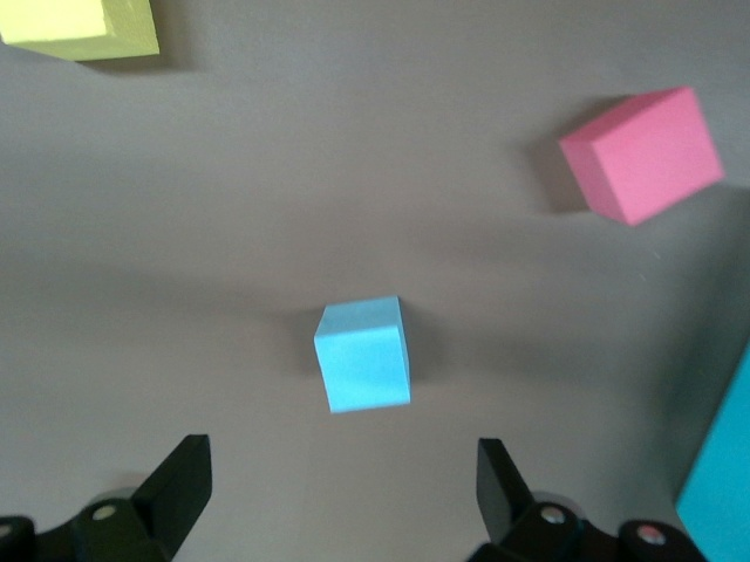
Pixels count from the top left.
(1) If my eyes are on the yellow foam cube near (72, 29) and I'm where the camera is, should I glance left or right to spot the table block near (639, 158)?
Solution: right
(2) Trimming the image upward from its lower edge, which of the table block near (639, 158) or the sky-blue block near (360, 340) is the first to be trimmed off?
Solution: the sky-blue block
(3) The gripper is over the yellow foam cube near (72, 29) and must go to the sky-blue block near (360, 340). Which way across the image should it move, left or right?
Solution: right
(4) Sweeping across the picture rightward, which of the sky-blue block near (360, 340) or the table block near (639, 158) gets touched first?
Solution: the sky-blue block
